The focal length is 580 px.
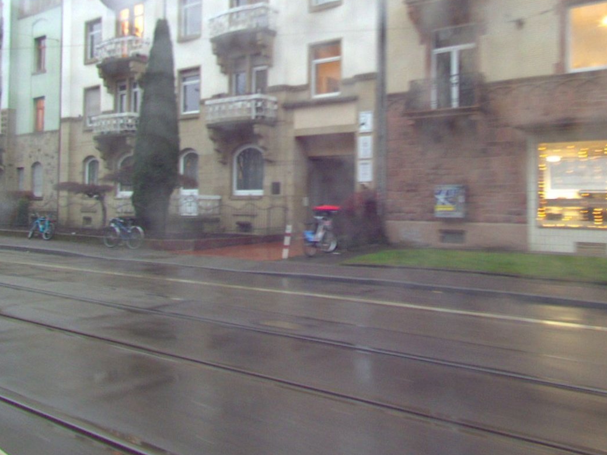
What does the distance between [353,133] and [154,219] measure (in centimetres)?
766

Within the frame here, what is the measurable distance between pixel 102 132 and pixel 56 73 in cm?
750

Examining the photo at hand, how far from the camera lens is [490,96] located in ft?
58.3

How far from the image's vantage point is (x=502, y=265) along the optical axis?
12.5m

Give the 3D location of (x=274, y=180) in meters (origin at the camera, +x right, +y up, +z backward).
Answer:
(-1.11, 1.77, -22.41)

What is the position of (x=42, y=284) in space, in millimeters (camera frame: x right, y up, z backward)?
(-4733, -996, -10623)

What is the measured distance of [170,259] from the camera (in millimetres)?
17820

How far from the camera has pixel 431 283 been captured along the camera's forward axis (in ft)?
37.8

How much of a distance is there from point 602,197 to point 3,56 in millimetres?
33410

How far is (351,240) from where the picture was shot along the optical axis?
17.7 metres

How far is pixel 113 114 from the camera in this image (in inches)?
1119

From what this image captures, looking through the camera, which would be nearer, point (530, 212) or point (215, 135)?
point (530, 212)

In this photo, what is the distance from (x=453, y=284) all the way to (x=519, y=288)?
118 centimetres

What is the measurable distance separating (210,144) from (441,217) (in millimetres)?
11076

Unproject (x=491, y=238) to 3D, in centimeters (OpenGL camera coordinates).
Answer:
(572, -32, -1788)

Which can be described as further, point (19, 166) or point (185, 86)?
point (19, 166)

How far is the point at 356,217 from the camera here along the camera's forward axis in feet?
59.8

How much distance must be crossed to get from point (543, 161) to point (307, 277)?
881 centimetres

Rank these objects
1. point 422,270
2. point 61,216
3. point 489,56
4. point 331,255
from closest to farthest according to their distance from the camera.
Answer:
1. point 422,270
2. point 331,255
3. point 489,56
4. point 61,216

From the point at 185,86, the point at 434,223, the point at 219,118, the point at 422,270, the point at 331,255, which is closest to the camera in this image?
the point at 422,270

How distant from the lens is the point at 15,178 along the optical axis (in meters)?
34.5

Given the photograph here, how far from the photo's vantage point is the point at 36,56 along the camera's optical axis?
33.5 metres

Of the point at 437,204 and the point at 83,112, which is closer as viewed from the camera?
the point at 437,204
